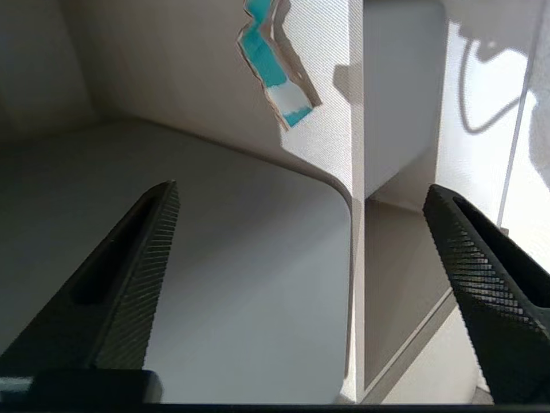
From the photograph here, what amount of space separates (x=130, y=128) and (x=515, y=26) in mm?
557

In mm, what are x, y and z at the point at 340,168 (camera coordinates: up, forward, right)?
(31, 306, 53)

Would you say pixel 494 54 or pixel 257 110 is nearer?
pixel 257 110

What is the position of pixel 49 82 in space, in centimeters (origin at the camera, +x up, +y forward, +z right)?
(17.7, 52.6, -32.2)

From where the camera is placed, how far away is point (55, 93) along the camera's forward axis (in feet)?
1.75

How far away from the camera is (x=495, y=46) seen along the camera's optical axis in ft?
1.81

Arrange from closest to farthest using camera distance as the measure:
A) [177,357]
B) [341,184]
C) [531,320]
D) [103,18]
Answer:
[531,320], [177,357], [341,184], [103,18]

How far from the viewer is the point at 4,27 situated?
18.81 inches

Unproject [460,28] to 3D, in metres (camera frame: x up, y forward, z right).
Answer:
(0.271, 0.571, 0.284)

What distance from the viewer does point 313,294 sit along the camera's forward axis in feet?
0.94

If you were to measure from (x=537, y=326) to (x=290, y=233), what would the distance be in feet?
0.61

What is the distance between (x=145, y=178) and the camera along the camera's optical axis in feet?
1.12

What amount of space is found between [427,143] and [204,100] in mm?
432

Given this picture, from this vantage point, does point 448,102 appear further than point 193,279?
Yes

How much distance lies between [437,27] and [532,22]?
0.13 meters

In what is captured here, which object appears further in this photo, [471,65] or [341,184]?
[471,65]

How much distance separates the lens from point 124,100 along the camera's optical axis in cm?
51.5

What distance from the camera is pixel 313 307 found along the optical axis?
0.29 meters

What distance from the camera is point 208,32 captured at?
1.147 ft

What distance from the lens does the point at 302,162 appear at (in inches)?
13.05

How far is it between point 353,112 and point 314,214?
0.08 meters

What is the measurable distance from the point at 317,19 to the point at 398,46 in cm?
28.7

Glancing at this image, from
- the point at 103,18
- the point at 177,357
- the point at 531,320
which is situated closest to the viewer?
the point at 531,320
